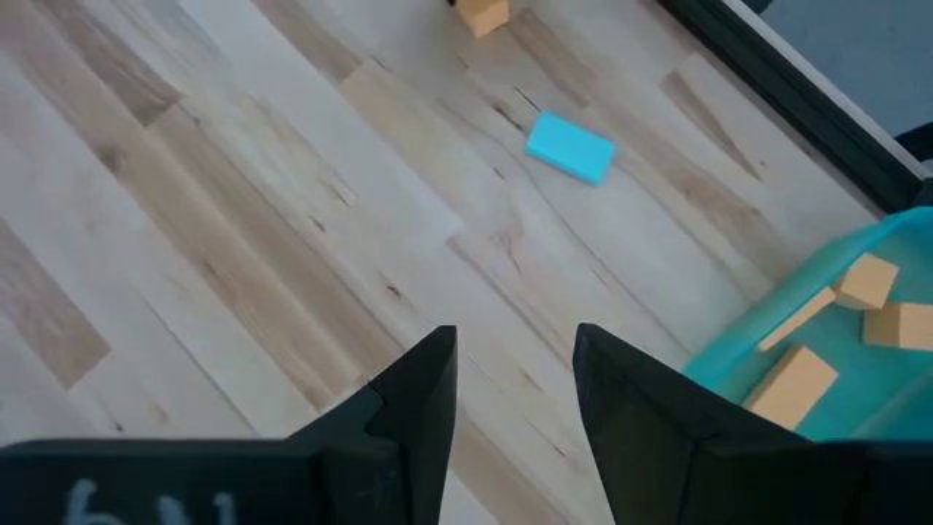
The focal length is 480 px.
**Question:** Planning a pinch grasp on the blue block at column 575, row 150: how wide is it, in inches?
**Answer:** 1.3 inches

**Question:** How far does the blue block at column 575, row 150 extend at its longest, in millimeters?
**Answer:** 60 millimeters

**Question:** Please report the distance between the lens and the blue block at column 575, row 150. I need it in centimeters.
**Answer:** 34.5 centimeters

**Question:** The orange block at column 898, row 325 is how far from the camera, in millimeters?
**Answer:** 309 millimeters

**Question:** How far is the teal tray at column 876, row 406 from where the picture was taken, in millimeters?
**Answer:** 331 millimeters

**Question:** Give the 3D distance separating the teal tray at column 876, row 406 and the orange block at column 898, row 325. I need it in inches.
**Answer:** 2.5 inches

